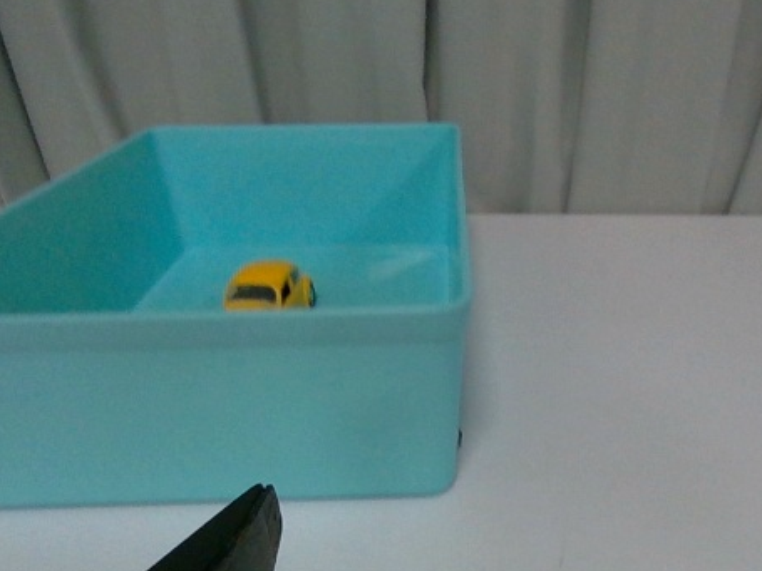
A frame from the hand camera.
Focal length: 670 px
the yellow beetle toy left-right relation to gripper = Left
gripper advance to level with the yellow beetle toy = 334 mm
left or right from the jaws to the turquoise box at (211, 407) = Left
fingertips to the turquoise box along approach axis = 159 mm
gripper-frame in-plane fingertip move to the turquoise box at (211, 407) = 123 mm left / 96 mm down
